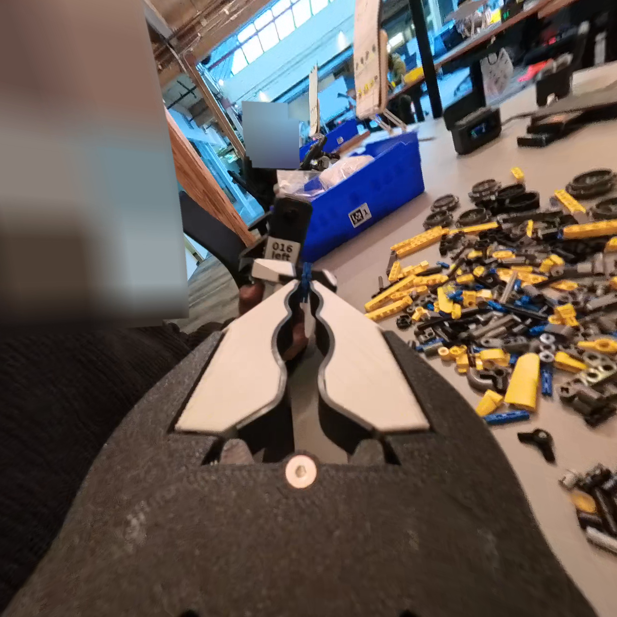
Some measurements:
Operator: How much farther than the spot at pixel <536, 462> is the spot at pixel <598, 277> from the camera?
Robot: 56 mm
Operator: Not the pixel distance, the real one: how far is the spot at pixel <506, 148> from the spot at pixel <536, 462>?
Robot: 528 mm
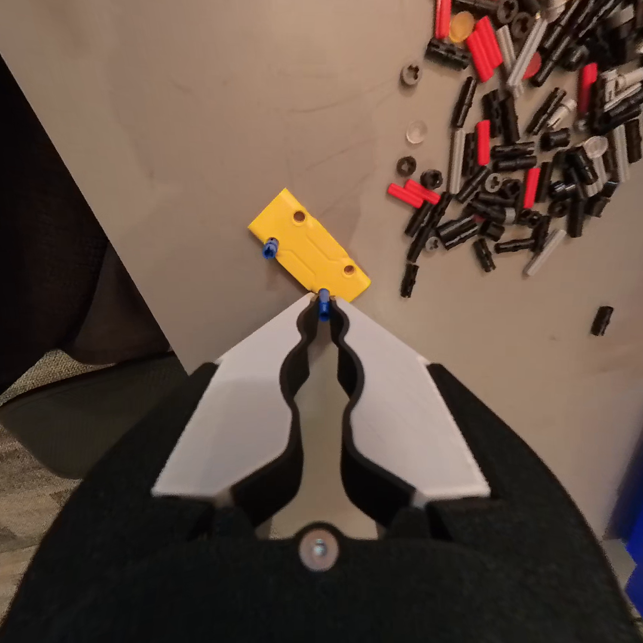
Operator: How much farther than the spot at pixel <464, 124> is the spot at pixel <0, 221> from the camera?
Robot: 40 mm
Operator: Not the pixel distance, the real one: how far is the spot at pixel <148, 160> from the spot at pixel <389, 92>?
Robot: 99 mm
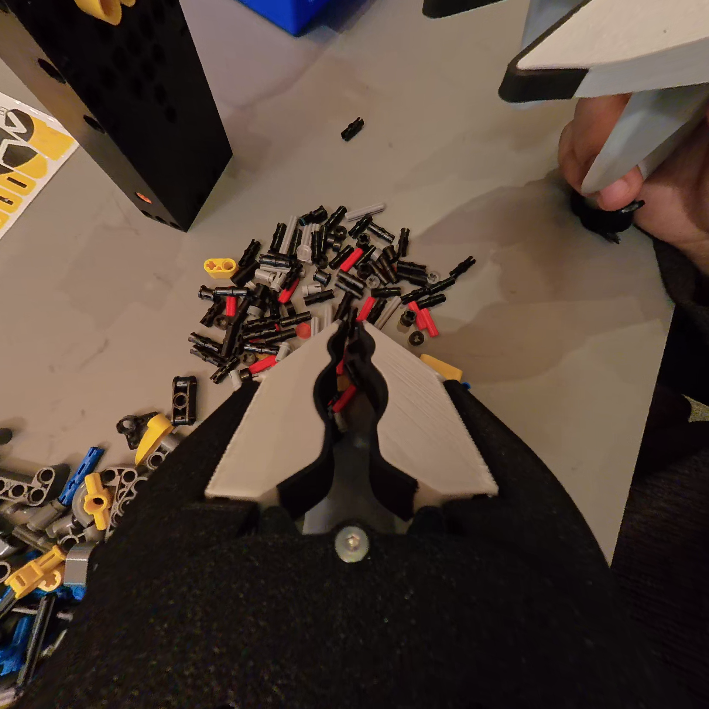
Operator: Not the pixel distance, the real one: how far is the spot at pixel <240, 231> from the spot at pixel <66, 355>?
Robot: 103 mm
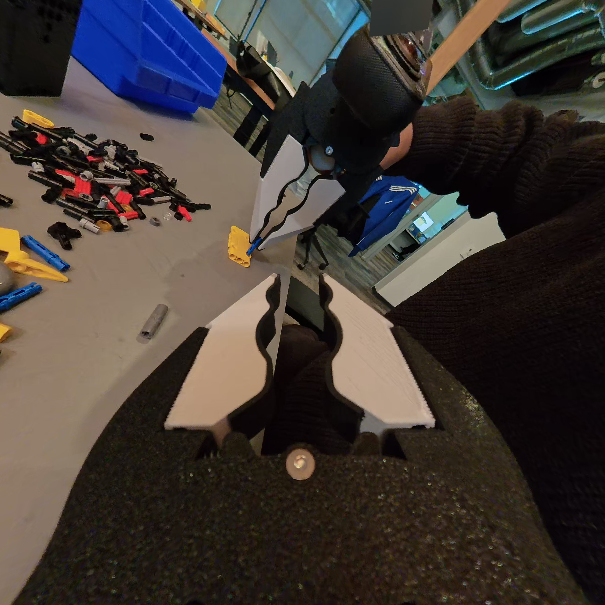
Operator: Not the pixel distance, the real one: how far is the spot at pixel <334, 296> from the spot at pixel <383, 262>?
Robot: 5016 mm
